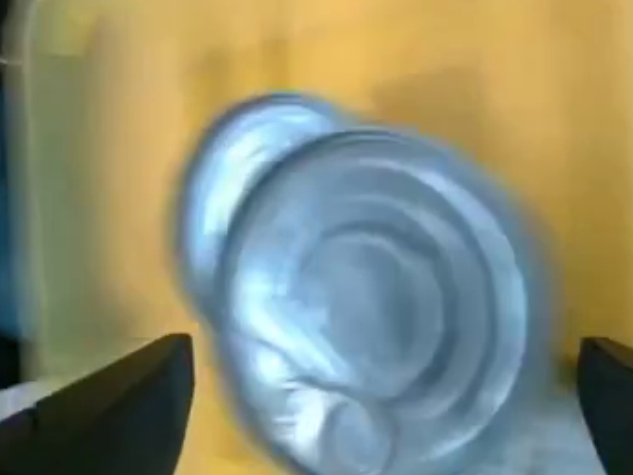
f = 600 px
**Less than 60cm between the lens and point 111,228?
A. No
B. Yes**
B.

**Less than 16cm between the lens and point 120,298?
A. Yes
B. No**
B.

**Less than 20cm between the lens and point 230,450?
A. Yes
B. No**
B.

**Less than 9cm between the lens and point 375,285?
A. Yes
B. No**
B.

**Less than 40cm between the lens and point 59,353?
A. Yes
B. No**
A.

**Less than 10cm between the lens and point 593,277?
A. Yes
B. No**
B.

